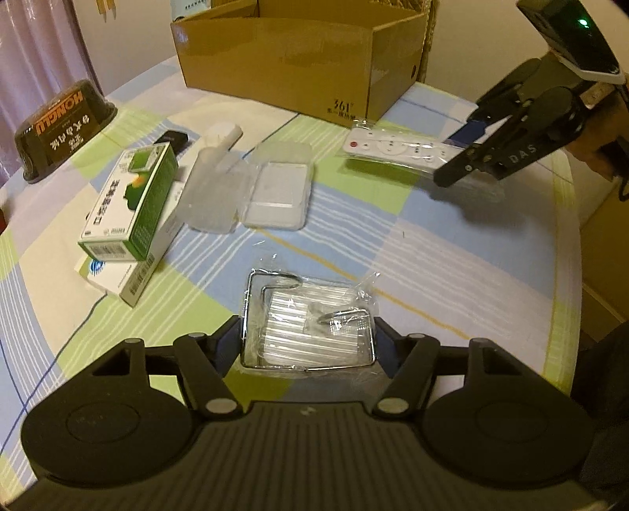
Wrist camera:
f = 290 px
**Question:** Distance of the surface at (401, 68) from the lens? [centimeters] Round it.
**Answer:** That's 32 centimeters.

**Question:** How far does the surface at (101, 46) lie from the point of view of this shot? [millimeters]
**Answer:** About 720 millimeters from the camera.

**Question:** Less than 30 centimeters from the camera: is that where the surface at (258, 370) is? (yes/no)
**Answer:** yes

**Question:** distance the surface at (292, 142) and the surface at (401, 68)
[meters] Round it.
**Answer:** It's about 0.19 meters.

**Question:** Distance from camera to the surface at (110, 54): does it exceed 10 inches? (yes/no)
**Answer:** yes

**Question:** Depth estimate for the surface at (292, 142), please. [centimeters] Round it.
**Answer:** Its depth is about 31 centimeters.

